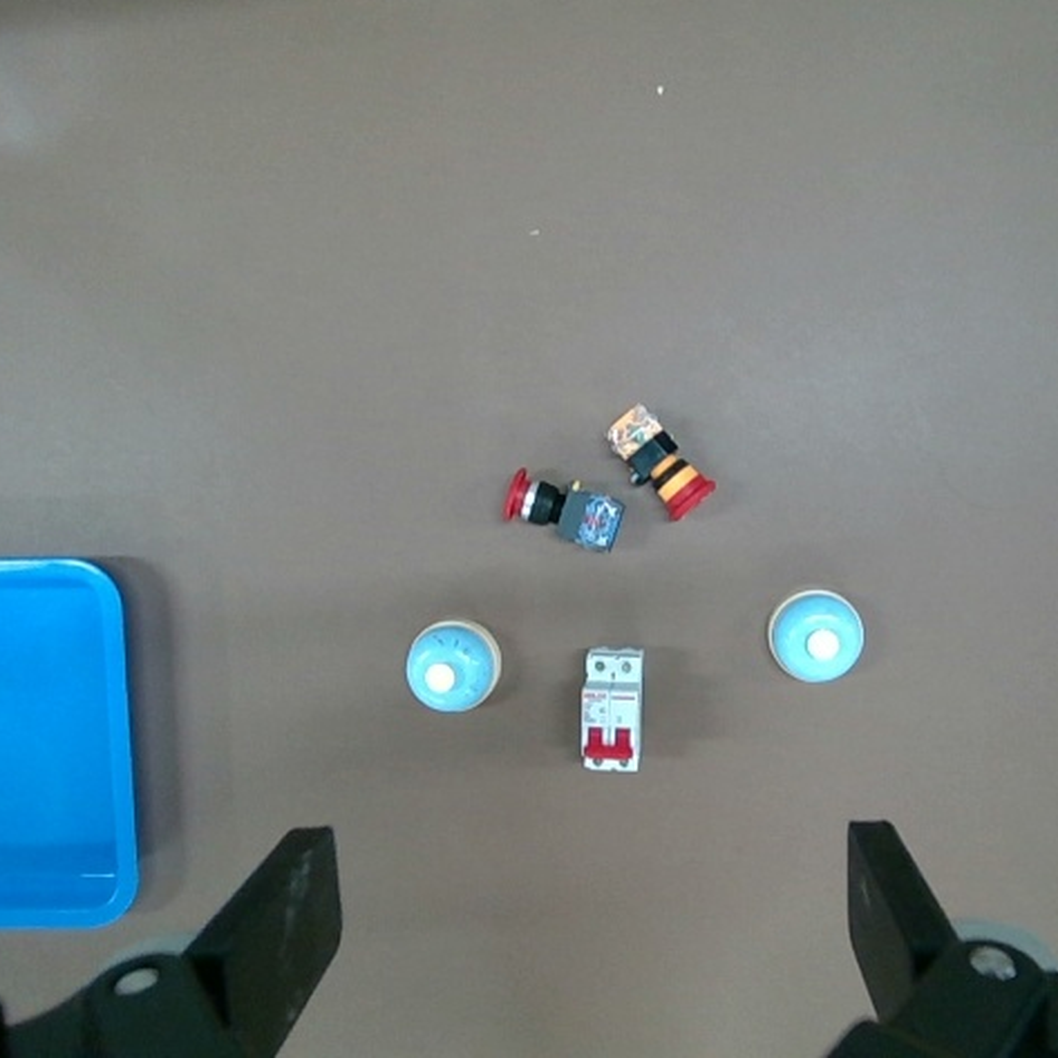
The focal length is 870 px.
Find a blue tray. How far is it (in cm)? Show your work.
Location: (30, 743)
Edge pixels: (33, 560), (33, 927)
Apparent span = 927 - 560 = 367 px
Physical span ≈ 26.4 cm
Distance = focal length · physical span / apparent span = 870 · 26.4 / 367 = 62.6 cm
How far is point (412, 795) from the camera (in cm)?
62.2
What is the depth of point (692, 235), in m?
0.589
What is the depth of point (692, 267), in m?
0.590
